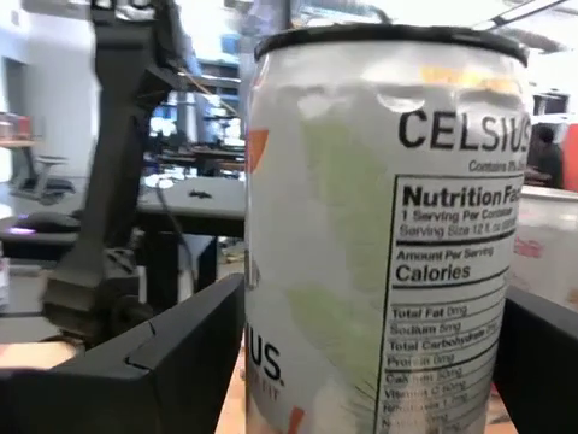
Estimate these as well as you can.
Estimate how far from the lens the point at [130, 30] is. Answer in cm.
38.8 centimetres
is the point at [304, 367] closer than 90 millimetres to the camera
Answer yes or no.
yes
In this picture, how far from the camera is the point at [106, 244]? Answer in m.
0.395 metres
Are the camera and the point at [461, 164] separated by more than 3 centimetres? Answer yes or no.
yes
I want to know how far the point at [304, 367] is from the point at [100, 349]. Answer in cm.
3.4 centimetres
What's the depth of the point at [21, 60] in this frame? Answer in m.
3.859 metres
